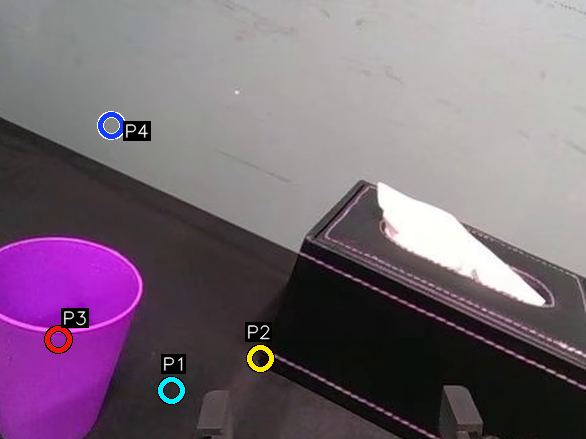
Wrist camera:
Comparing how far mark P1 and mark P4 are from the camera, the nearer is mark P1.
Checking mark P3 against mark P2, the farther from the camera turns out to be mark P2.
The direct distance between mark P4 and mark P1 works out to 60 centimetres.
